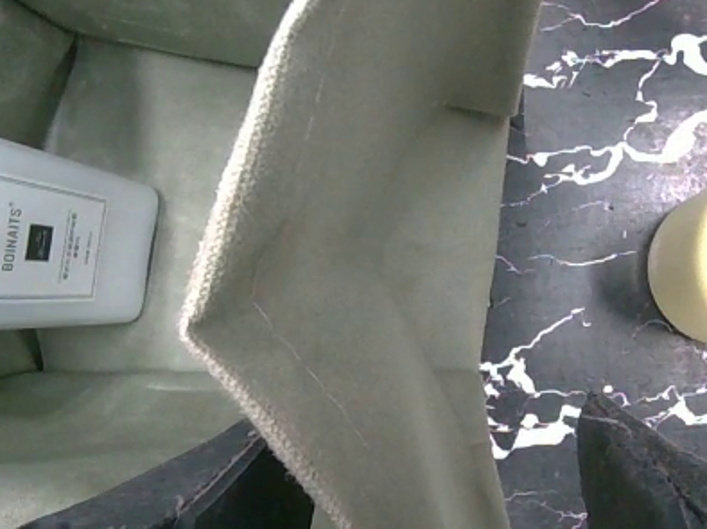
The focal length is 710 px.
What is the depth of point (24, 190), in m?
0.267
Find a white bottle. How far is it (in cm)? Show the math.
Pixel: (15, 237)
Edge pixels: (26, 147), (26, 327)
Apparent size = 327 - 147 = 180 px
Actual size ≈ 7.1 cm
Distance from the camera = focal length × actual size / apparent size = 710 × 7.1 / 180 = 28.0 cm
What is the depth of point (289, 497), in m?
0.123
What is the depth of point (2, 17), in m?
0.304
